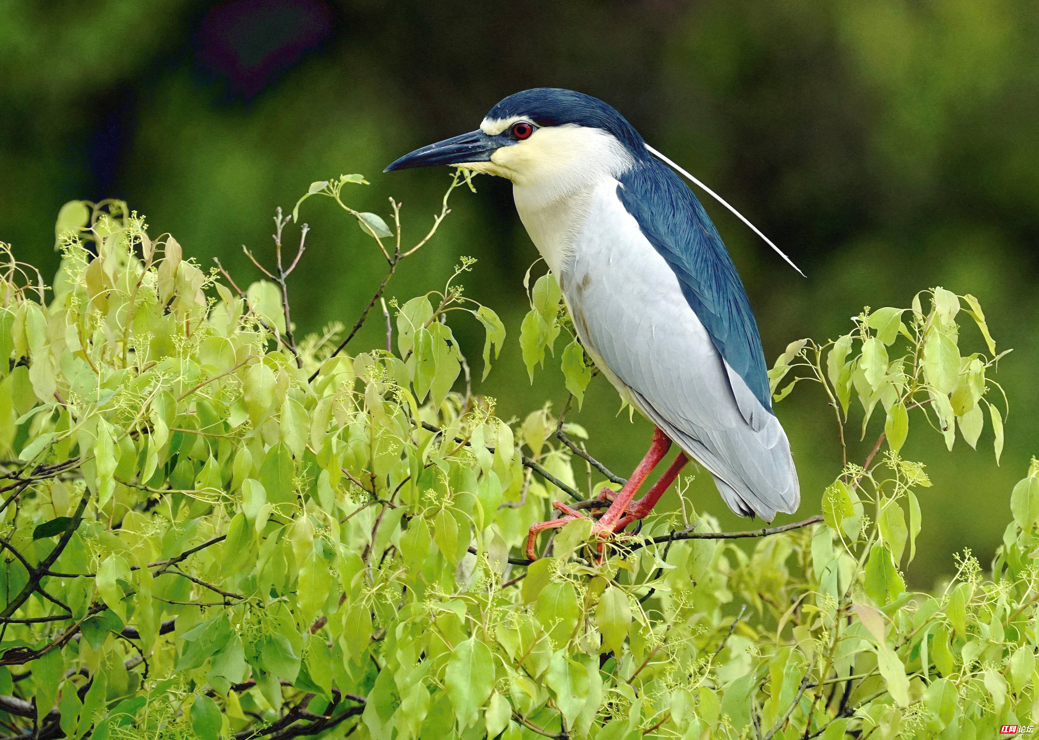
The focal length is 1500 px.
distance the perched bird seen at (640, 292) to the spot at pixel (525, 104) = 17.9 cm
sensor-to-perched bird seen at (640, 292) distance = 117.8 cm
the thin twig seen at (726, 535) camera range = 99.2 cm
